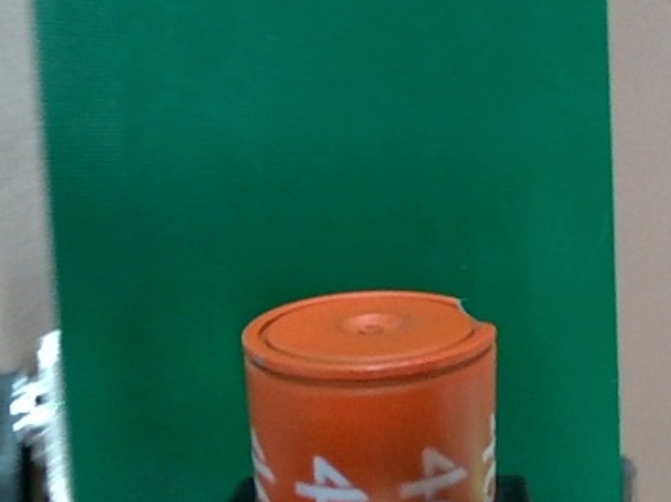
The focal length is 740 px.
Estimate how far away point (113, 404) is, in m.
0.17
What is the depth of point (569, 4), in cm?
20.6
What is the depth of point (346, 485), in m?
0.11
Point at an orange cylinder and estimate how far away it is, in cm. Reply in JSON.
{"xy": [371, 386], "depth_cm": 11.1}
